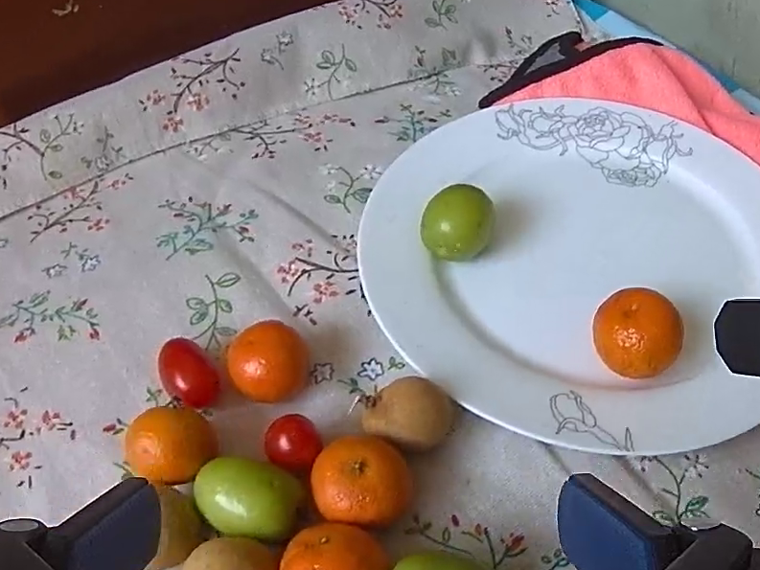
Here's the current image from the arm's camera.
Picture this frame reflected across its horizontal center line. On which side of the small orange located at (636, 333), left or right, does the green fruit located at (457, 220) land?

left

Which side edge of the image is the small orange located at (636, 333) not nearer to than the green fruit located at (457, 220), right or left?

left

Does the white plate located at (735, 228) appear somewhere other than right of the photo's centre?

no

